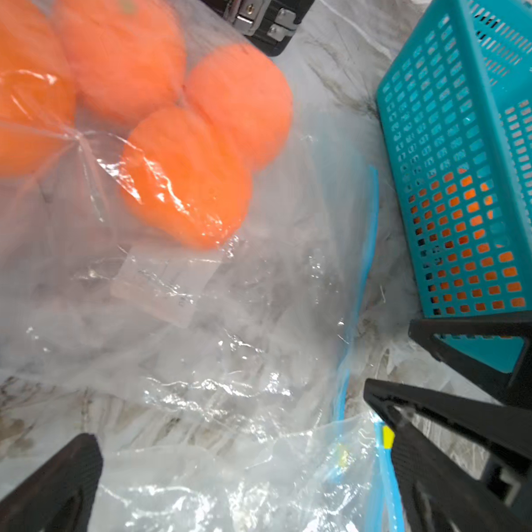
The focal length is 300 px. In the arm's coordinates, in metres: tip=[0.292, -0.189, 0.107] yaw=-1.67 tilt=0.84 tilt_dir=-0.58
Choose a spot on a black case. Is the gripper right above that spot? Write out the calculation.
Black case: at (270, 29)
Spot straight below the gripper: (172, 406)
Error right in the picture ≈ 0.053 m
Error up in the picture ≈ 0.258 m
Picture right, in the arm's axes = (cos(yaw), sin(yaw)) = (cos(-1.67), sin(-1.67)) = (-0.099, -0.995)
Picture up, in the arm's axes = (-sin(yaw), cos(yaw)) = (0.995, -0.099)
Move = error right · picture right + error up · picture up = 0.053 · (-0.099, -0.995) + 0.258 · (0.995, -0.099) = (0.251, -0.078) m
Goal = tip + move = (0.292, -0.189) + (0.251, -0.078) = (0.543, -0.267) m
Length of the move = √(0.251² + (-0.078)²) = 0.263 m
Lined up (within 0.02 m)? 0.263 ≥ 0.02, so no
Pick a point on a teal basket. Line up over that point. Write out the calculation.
Teal basket: at (492, 140)
Spot straight below the gripper: (172, 406)
Error right in the picture ≈ 0.202 m
Error up in the picture ≈ 0.172 m
Picture right, in the arm's axes = (cos(yaw), sin(yaw)) = (cos(-1.67), sin(-1.67)) = (-0.099, -0.995)
Picture up, in the arm's axes = (-sin(yaw), cos(yaw)) = (0.995, -0.099)
Move = error right · picture right + error up · picture up = 0.202 · (-0.099, -0.995) + 0.172 · (0.995, -0.099) = (0.151, -0.218) m
Goal = tip + move = (0.292, -0.189) + (0.151, -0.218) = (0.443, -0.407) m
Length of the move = √(0.151² + (-0.218)²) = 0.265 m
Lined up before moving (within 0.02 m)? 0.265 ≥ 0.02, so no
